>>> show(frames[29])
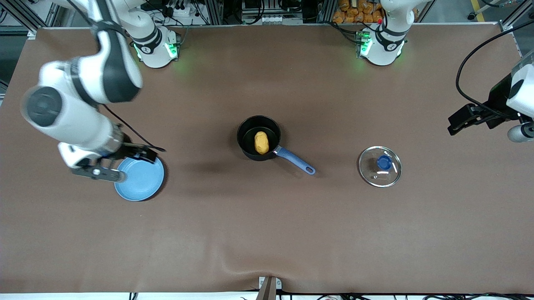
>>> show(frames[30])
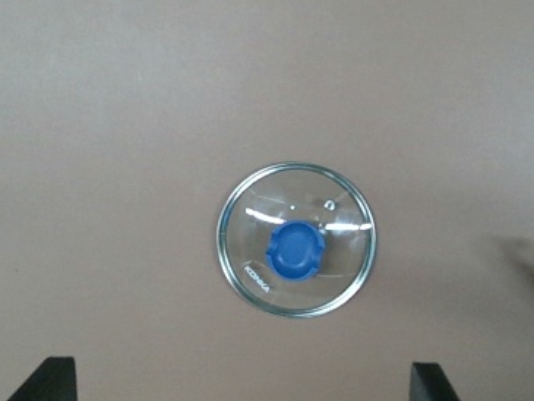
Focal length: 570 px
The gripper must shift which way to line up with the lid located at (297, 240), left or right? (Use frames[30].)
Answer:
The answer is right.
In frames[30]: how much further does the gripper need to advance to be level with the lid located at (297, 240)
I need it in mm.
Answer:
Around 399 millimetres to go.
